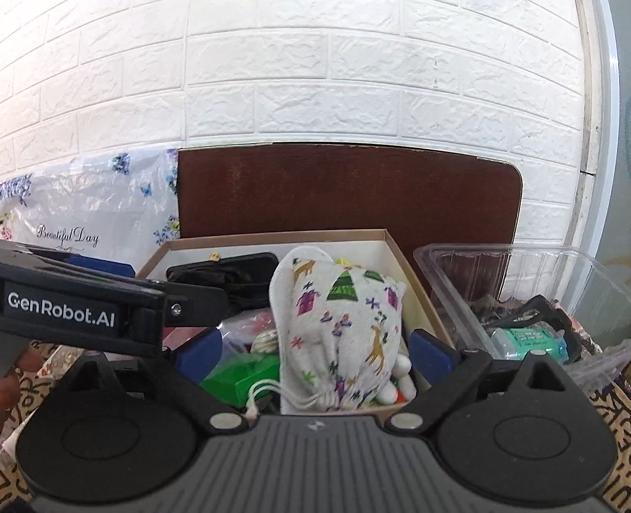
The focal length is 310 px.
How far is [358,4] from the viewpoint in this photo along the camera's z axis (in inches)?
12.27

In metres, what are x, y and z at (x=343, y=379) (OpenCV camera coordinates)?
(0.018, 0.080, 0.187)

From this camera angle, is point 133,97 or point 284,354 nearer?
point 284,354

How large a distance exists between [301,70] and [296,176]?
0.485 feet

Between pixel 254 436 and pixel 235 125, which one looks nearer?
pixel 254 436

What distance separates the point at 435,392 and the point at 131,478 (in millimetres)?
70

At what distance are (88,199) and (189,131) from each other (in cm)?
19.2

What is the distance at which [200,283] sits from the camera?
32.4 centimetres

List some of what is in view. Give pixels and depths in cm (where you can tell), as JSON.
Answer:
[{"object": "green box", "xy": [243, 377], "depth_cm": 20.9}, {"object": "brown cardboard box", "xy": [275, 237], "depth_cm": 39.2}, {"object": "floral bag", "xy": [82, 213], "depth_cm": 37.7}, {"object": "white drawstring pouch", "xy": [341, 320], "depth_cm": 20.4}, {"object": "clear plastic tray", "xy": [543, 278]}]

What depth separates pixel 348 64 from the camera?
35.0 cm

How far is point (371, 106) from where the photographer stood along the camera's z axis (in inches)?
14.77

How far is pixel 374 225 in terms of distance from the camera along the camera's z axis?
39.7cm

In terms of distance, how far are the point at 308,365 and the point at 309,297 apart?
0.179ft

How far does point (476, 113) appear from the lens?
1.239 feet

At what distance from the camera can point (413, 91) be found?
1.201ft

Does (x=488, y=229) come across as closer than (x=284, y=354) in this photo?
No

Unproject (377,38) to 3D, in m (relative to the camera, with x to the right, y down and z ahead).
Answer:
(0.083, -0.295, 0.334)

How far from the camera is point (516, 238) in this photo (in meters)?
0.46
